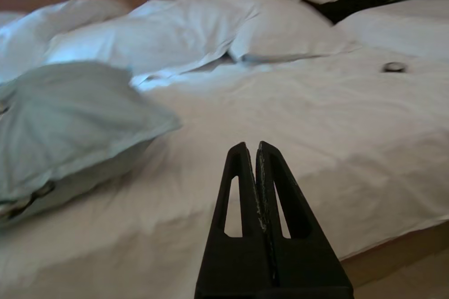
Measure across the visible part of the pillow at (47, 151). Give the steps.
Actual size ≈ 19.7 cm
Opposite edges: (13, 80), (70, 198)
Size in the image = sqrt((70 - 13)^2 + (198 - 80)^2) = 131 px
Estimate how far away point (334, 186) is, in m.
0.514
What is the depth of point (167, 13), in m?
1.046
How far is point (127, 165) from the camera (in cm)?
43.2
